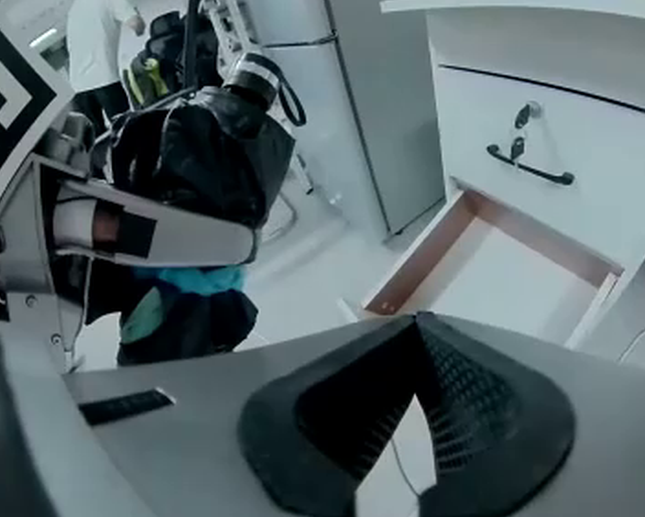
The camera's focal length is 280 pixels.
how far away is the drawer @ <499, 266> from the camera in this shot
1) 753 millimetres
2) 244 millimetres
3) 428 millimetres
3) 428 millimetres
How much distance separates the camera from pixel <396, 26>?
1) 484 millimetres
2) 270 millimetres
1) 484 millimetres
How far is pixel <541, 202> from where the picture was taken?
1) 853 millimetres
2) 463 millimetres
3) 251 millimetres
3) 251 millimetres
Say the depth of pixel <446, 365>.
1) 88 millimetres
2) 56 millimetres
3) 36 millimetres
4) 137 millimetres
1) 88 millimetres
